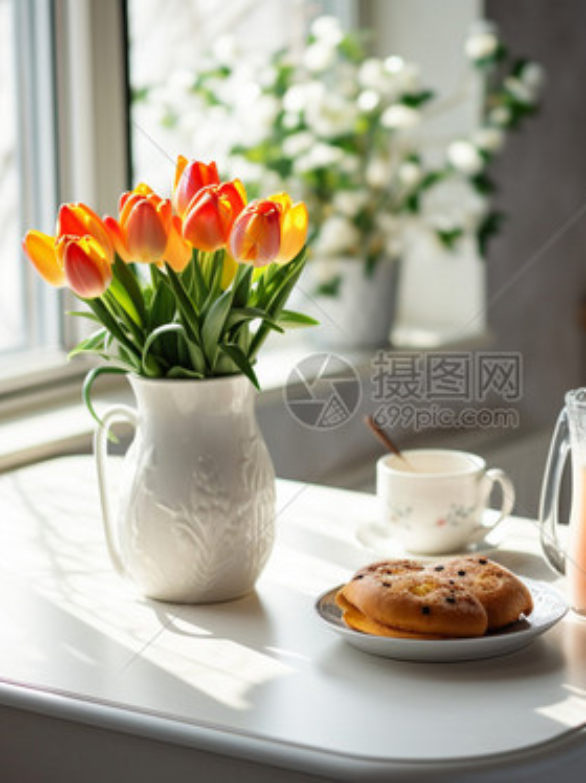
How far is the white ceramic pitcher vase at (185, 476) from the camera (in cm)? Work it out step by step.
Endpoints: (185, 380), (185, 603)
Physical size: about 19.8 cm
Apparent size = 603 - 380 = 223 px
Focal length: about 1600 px
Depth = focal length * physical size / apparent size = 1600 * 19.8 / 223 = 142.1 cm
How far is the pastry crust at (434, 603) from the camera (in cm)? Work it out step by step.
Endpoints: (336, 602), (531, 594)
Physical size: about 15.7 cm
Apparent size = sqrt((531 - 336)^2 + (602 - 594)^2) = 195 px
Depth = focal length * physical size / apparent size = 1600 * 15.7 / 195 = 128.8 cm
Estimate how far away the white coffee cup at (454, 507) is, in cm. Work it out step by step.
Endpoints: (376, 496), (515, 496)
Physical size: about 13.5 cm
Apparent size = 515 - 376 = 139 px
Depth = focal length * physical size / apparent size = 1600 * 13.5 / 139 = 155.4 cm
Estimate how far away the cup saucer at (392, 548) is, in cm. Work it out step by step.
Endpoints: (355, 538), (499, 545)
Physical size: about 14.3 cm
Apparent size = sqrt((499 - 355)^2 + (545 - 538)^2) = 144 px
Depth = focal length * physical size / apparent size = 1600 * 14.3 / 144 = 158.9 cm
